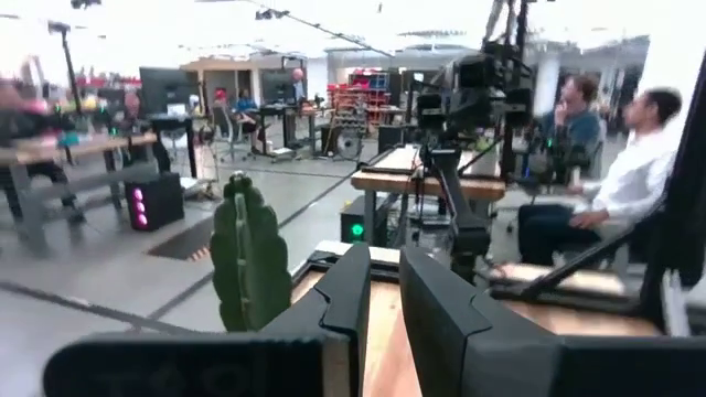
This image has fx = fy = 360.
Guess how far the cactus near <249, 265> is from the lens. About 302 mm
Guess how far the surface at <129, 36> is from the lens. About 4689 mm
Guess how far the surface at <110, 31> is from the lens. About 4482 mm
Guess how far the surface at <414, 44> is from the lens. About 5305 mm
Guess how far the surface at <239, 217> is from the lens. About 303 mm
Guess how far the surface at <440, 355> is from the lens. About 68 mm
